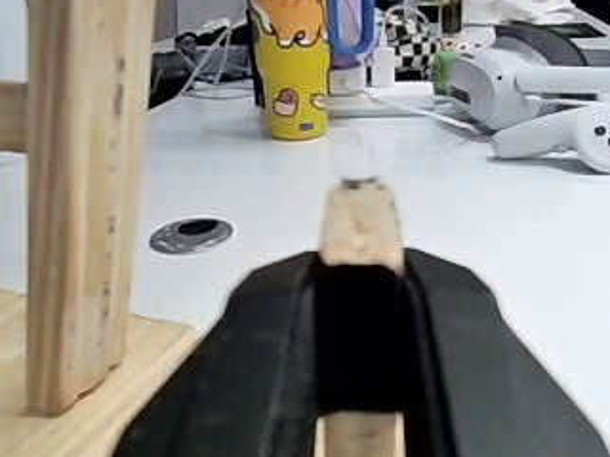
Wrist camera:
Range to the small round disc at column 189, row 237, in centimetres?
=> ~37 cm
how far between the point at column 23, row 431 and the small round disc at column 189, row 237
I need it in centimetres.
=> ~18 cm
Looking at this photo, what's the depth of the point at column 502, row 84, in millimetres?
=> ~533 mm
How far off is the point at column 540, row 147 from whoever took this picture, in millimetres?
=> ~460 mm
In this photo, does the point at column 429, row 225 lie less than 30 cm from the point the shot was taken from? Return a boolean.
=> false
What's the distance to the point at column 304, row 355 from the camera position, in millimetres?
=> ~72 mm
